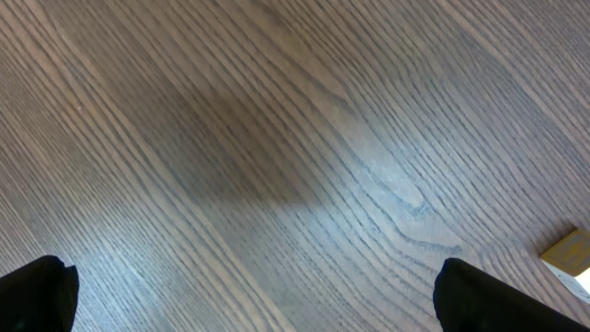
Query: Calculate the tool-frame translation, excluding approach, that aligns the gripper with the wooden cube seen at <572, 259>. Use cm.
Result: 19.1 cm right, 7.7 cm down
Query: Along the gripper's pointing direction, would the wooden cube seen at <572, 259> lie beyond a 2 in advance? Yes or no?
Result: Yes
